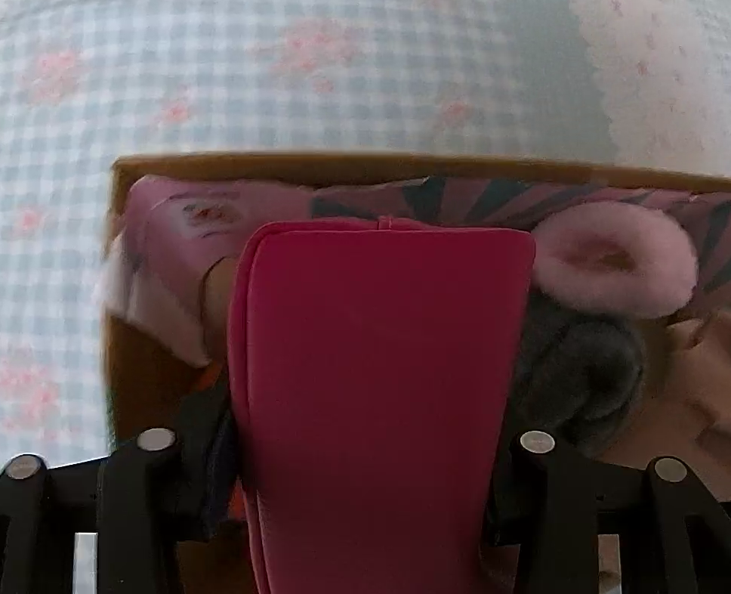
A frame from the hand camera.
range the surface at <561, 138> to the surface at <299, 515> = 0.273 meters
distance from camera to the surface at <257, 35> = 0.252 meters
farther object (the surface at <411, 573> | the surface at <311, 0>) = the surface at <311, 0>
the surface at <432, 115> to the surface at <411, 573> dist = 0.246 meters
